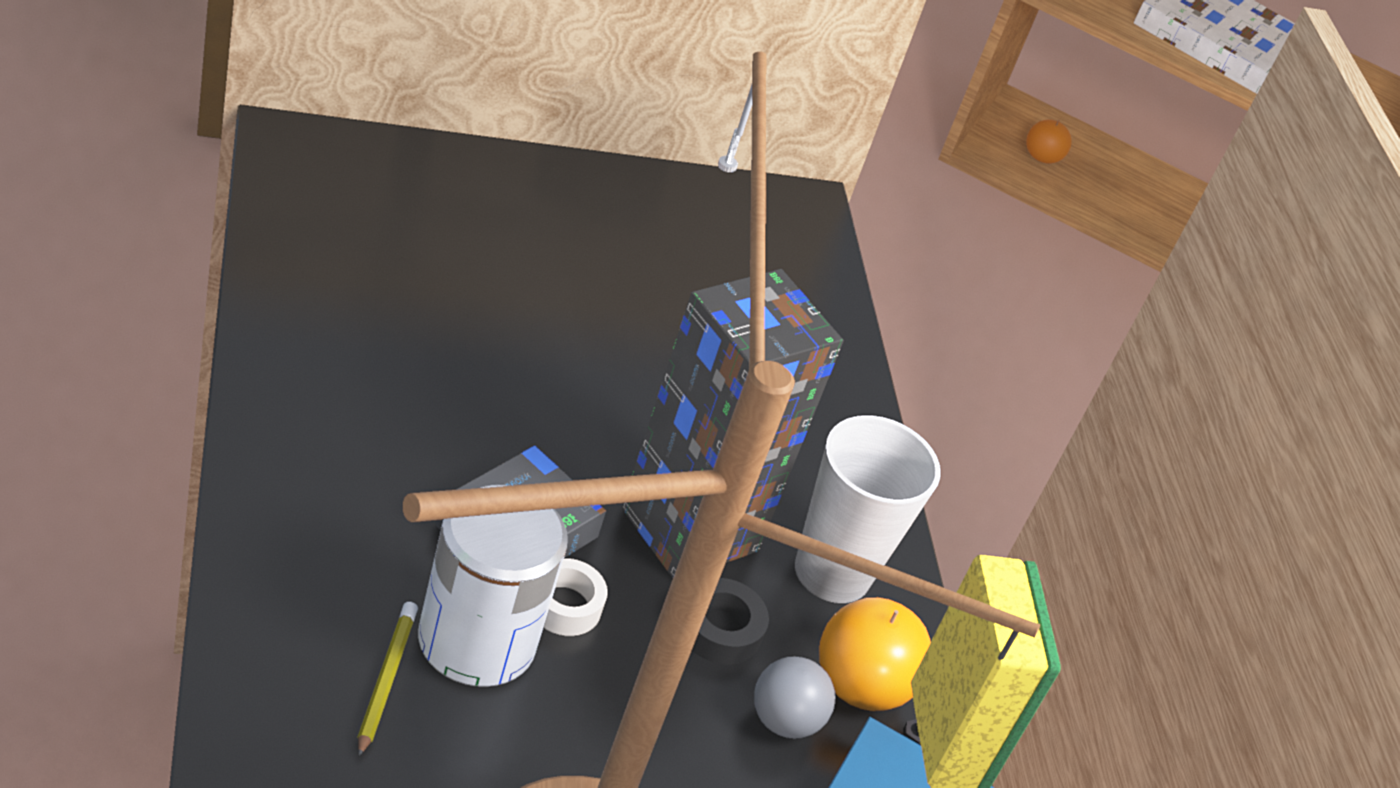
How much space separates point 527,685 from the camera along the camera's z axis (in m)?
1.20

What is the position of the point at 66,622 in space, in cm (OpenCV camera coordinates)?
(-65.4, 23.6, 200.3)

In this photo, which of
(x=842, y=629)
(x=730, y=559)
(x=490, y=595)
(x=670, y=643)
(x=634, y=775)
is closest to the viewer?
(x=670, y=643)

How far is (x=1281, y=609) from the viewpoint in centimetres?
154.1

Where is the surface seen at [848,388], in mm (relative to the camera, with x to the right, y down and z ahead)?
(112, -4, 1465)

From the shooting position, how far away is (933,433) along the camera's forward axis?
2534 millimetres

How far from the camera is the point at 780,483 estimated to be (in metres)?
1.27

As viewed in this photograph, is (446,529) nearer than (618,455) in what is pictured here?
Yes

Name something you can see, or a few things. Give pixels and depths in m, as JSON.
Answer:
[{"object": "pencil", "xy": [386, 676], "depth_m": 1.166}]

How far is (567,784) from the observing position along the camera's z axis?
1.14m

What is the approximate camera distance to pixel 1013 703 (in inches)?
34.85

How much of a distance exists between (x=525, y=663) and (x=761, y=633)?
158mm

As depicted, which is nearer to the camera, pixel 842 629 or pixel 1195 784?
pixel 842 629

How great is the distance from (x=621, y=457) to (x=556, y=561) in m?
0.23

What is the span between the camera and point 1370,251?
146.9cm

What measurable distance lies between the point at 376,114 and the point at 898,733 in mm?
676

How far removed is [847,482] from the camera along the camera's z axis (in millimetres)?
1226

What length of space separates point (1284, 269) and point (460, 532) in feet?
2.60
